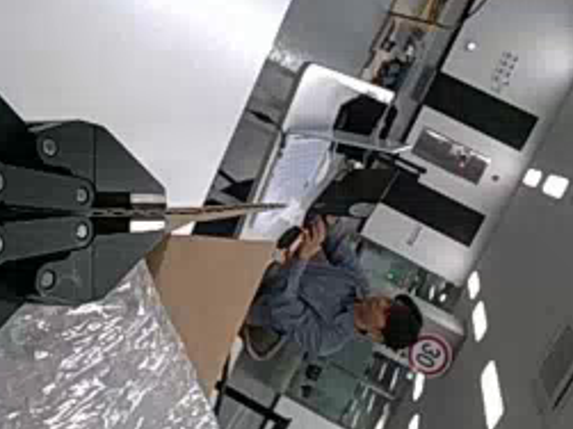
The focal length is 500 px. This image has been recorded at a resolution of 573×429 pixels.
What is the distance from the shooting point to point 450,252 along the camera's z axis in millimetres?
7588

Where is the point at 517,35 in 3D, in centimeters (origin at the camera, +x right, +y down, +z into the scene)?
(358.1, -280.6, 721.0)

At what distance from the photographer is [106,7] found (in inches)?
12.59

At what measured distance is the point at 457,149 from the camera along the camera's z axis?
7.498 m

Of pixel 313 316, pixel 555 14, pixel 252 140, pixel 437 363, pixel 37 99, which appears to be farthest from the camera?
pixel 555 14

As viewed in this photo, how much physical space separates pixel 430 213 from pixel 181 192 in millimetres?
7493

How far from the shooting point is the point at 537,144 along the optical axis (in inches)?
284.53

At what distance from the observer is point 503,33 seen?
7254 millimetres

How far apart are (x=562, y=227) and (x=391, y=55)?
259.5cm

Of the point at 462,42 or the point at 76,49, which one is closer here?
the point at 76,49

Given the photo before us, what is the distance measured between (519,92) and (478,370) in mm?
4417

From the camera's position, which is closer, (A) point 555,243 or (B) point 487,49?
(A) point 555,243

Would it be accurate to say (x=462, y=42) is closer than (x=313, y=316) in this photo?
No

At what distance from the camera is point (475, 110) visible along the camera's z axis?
7.424 meters

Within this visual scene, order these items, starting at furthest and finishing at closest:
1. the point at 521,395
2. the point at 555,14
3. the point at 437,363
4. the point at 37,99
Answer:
the point at 555,14 → the point at 437,363 → the point at 521,395 → the point at 37,99

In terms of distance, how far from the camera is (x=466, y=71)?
7413mm

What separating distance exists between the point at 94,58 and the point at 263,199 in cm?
80.8

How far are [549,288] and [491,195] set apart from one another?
3149 millimetres

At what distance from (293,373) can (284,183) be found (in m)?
7.548

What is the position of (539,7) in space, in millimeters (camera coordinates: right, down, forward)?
(3918, -3224, 7114)

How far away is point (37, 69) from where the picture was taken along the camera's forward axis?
301 mm

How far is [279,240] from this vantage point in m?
1.468

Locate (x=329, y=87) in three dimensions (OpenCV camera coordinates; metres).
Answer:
(0.111, -0.315, 1.224)
